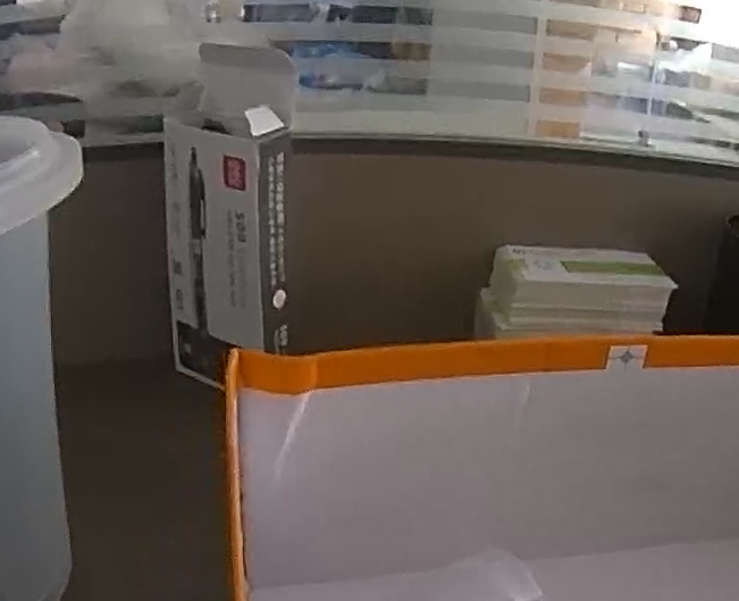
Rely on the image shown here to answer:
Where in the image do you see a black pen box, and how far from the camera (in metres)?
[229, 253], 0.423 metres

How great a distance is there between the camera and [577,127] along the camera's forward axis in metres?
0.479

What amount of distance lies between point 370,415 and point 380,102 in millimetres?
232

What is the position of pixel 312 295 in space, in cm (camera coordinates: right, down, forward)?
(-3.3, -0.3, 49.6)

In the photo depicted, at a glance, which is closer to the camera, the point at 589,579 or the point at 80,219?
the point at 589,579

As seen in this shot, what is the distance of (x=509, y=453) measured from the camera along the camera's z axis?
30.8 centimetres

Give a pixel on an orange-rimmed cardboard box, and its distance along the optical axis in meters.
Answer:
(564, 359), 0.296 meters

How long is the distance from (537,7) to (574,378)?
0.247 m

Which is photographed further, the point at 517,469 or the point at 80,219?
the point at 80,219

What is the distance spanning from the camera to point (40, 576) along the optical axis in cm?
29.7

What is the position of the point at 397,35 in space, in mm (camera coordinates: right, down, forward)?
(12, -147, 453)

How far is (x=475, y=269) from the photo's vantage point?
498mm

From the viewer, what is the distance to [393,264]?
49.4 cm

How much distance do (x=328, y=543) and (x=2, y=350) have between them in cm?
14.2

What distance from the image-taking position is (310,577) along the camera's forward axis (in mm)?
320

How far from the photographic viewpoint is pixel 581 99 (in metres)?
0.472

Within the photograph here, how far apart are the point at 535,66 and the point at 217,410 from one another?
0.257 m

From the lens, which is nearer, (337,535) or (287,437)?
(287,437)

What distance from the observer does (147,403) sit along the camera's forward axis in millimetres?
452
